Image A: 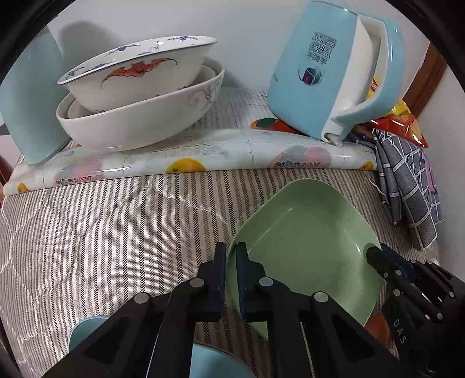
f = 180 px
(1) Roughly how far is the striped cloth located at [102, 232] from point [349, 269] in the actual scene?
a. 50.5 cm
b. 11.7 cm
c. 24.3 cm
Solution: c
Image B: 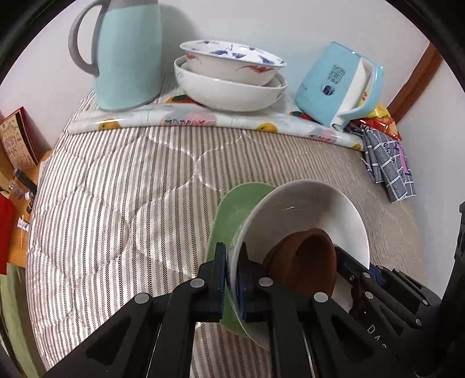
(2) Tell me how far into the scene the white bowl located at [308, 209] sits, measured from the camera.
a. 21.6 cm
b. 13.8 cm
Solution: b
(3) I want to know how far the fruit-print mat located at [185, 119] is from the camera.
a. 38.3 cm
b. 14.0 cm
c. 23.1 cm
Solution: c
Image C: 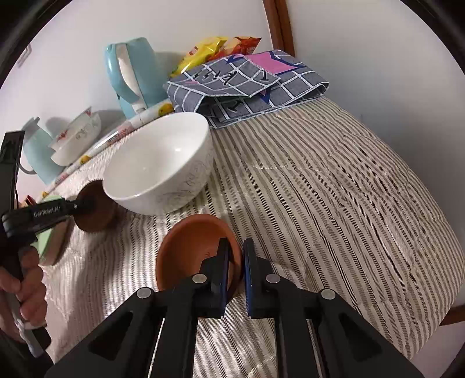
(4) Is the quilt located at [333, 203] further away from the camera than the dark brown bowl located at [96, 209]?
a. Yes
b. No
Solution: b
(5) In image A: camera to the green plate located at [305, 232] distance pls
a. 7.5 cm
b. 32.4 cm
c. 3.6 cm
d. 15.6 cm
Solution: d
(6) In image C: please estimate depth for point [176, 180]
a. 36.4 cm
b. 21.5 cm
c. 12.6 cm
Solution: c
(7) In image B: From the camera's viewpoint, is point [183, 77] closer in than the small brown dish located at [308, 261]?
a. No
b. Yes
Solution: a
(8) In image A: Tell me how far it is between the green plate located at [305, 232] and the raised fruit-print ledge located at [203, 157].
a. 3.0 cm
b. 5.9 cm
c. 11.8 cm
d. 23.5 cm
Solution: c
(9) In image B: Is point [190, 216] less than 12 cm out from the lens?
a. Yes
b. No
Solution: b
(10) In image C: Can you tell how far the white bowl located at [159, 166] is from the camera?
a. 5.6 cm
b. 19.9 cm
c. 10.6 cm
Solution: b
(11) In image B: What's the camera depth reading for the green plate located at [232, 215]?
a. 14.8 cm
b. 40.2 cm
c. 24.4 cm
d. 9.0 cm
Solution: a
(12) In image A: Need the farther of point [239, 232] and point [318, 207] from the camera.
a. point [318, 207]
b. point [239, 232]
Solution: a
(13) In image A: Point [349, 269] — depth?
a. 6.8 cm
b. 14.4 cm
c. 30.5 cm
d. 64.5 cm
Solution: b
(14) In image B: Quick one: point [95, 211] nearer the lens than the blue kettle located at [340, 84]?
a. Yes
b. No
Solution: a
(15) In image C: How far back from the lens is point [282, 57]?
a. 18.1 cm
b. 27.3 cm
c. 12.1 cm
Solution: b
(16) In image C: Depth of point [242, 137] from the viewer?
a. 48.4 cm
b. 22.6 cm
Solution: b
